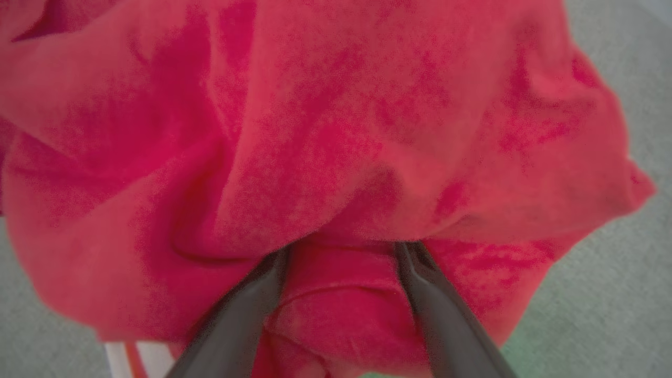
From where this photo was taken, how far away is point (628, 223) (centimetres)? 11.2
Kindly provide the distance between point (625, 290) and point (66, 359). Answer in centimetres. 23.2
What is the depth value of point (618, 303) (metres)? 0.105
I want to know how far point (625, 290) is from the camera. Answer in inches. 4.2
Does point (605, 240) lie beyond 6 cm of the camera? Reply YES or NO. YES.
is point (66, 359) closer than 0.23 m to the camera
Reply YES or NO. YES.
